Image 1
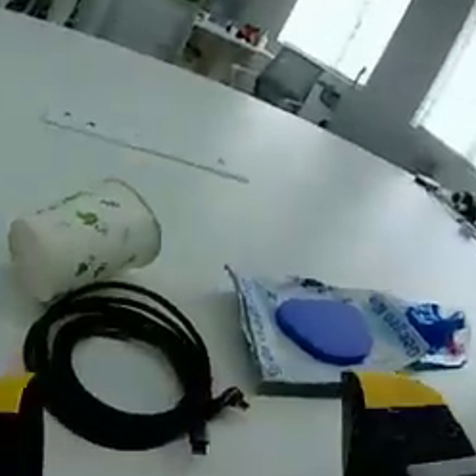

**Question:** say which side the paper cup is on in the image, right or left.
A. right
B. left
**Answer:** B. left

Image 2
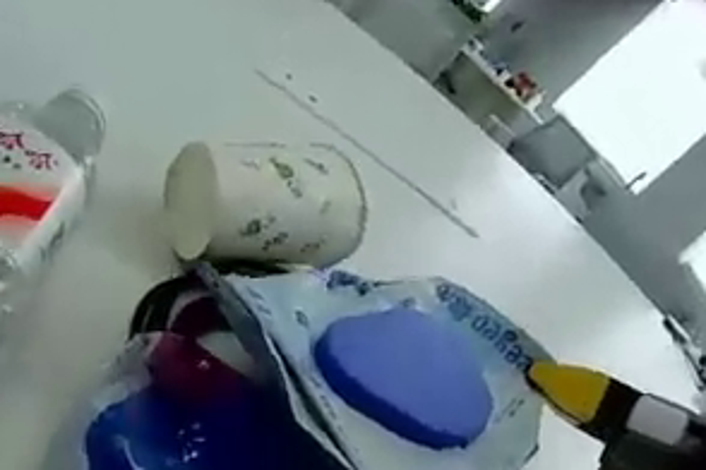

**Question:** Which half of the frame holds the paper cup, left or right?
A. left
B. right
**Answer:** A. left

